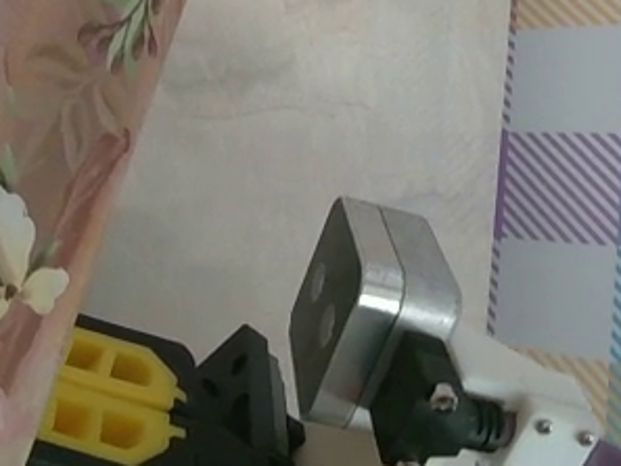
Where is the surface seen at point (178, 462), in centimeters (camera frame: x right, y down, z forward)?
(-2.9, 5.0, 18.2)

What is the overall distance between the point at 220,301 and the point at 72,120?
20.4 cm

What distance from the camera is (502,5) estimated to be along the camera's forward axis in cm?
61.5

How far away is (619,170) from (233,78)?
1.433 feet

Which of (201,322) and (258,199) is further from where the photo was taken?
(258,199)

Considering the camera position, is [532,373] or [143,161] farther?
[143,161]

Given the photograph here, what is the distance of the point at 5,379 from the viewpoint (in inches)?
4.72

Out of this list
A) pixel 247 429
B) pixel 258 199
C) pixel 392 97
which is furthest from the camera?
pixel 392 97

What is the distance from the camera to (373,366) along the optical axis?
17.6 cm

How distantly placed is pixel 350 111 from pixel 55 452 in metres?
0.273

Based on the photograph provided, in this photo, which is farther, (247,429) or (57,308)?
(247,429)

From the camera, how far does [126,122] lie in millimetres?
134

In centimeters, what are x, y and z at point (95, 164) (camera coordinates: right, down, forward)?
(-3.5, -1.1, 12.9)

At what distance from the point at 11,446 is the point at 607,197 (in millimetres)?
611

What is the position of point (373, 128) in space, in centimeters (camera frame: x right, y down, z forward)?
(3.2, -5.5, 43.3)

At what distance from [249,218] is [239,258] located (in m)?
0.017

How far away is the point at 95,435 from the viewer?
178 millimetres

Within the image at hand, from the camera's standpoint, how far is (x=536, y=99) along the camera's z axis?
69.4 cm

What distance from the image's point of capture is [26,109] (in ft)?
0.379

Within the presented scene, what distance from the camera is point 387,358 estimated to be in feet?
0.572

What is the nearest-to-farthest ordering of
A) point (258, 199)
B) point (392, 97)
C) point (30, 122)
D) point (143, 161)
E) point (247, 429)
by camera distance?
1. point (30, 122)
2. point (247, 429)
3. point (143, 161)
4. point (258, 199)
5. point (392, 97)

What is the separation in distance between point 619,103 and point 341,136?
0.350 m

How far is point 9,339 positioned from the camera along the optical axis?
119 millimetres
